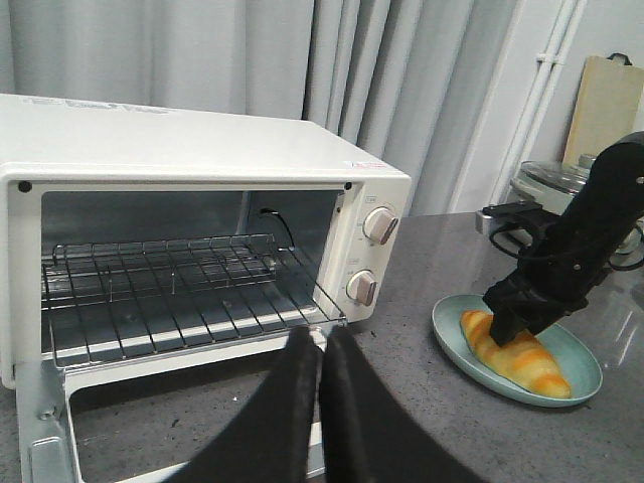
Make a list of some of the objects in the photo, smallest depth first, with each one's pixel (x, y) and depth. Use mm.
white toaster oven: [136, 242]; 586 mm
green plate: [578, 364]; 616 mm

